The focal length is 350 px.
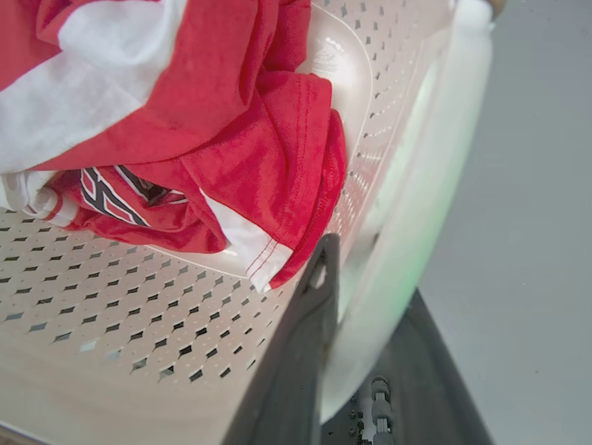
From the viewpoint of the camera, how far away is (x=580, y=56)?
34.0cm

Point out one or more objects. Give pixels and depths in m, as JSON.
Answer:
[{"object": "clothes", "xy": [182, 100], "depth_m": 0.194}]

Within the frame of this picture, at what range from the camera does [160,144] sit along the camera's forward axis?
204 mm

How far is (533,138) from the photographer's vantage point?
356 millimetres

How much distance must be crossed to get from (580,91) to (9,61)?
0.49 meters

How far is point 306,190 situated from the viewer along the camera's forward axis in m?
0.24

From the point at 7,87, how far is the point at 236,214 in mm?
132

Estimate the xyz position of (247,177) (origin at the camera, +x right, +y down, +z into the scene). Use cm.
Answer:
(-3.0, -2.8, 22.4)

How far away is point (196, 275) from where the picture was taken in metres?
0.25

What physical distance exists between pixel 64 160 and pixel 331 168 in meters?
0.16

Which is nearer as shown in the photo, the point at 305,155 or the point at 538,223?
the point at 305,155

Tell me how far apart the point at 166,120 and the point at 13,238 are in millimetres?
121

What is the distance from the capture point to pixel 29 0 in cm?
18.0

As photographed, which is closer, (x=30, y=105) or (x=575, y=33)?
(x=30, y=105)

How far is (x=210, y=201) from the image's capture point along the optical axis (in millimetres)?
222

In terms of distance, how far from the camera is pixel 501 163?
0.36m

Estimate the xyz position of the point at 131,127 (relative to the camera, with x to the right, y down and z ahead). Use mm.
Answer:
(-89, -52, 203)

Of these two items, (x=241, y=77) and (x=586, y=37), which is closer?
(x=241, y=77)
